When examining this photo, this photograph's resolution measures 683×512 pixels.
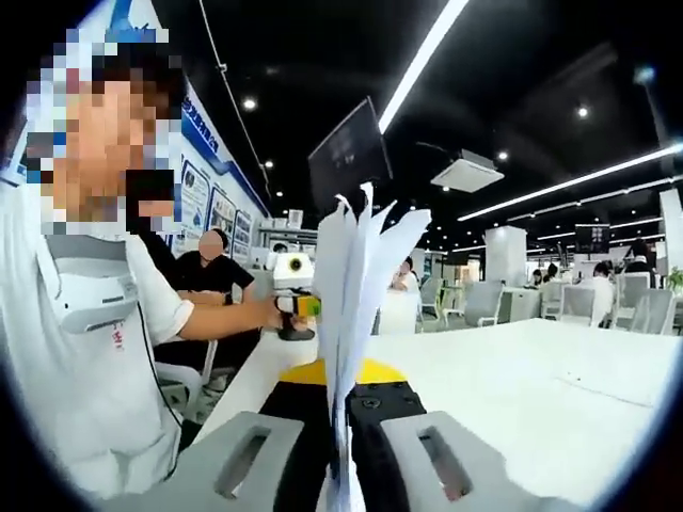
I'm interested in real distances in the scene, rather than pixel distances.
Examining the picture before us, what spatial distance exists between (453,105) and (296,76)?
6.062 feet

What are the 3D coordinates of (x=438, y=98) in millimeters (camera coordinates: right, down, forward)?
(1107, -1859, 1923)

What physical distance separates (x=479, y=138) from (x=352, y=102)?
6.056 feet

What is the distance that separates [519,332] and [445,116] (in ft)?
8.873

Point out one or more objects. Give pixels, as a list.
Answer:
- white shirt (75, 352)
- sheets (352, 288)

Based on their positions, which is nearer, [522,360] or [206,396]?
[522,360]

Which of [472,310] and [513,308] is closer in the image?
[472,310]

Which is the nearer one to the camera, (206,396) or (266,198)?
(206,396)

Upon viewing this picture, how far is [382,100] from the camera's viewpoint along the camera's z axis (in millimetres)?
2173

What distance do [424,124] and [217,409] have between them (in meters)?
3.255

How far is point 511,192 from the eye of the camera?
364.1cm

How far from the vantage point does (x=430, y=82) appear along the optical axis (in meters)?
1.708

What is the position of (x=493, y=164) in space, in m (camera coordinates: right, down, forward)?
(2.331, -1.458, 2.653)

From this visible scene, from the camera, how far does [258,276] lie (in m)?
2.562

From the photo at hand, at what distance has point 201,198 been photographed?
7.018 feet

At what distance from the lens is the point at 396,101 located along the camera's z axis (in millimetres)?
1746

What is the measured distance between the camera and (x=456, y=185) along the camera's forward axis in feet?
10.852

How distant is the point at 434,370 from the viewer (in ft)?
1.270
